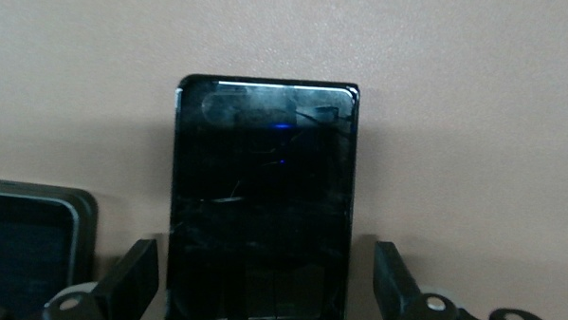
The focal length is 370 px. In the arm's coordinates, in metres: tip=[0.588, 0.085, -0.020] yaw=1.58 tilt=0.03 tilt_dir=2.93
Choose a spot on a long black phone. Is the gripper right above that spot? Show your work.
Long black phone: at (263, 186)
Going straight down, the gripper lands at: (267, 249)
Gap right in the picture ≈ 0.000 m
Gap up in the picture ≈ 0.036 m
Picture right, in the arm's axes = (cos(yaw), sin(yaw)) = (cos(1.58), sin(1.58)) = (-0.009, 1.000)
Picture up, in the arm's axes = (-sin(yaw), cos(yaw)) = (-1.000, -0.009)
Move = gap right × picture right + gap up × picture up = 0.000 × (-0.009, 1.000) + 0.036 × (-1.000, -0.009) = (-0.036, 0.000) m
Target = tip + move = (0.588, 0.085) + (-0.036, 0.000) = (0.552, 0.085) m
Distance to move = √((-0.036)² + 0.000²) = 0.036 m
Lined up (within 0.02 m)? 0.036 ≥ 0.02, so no
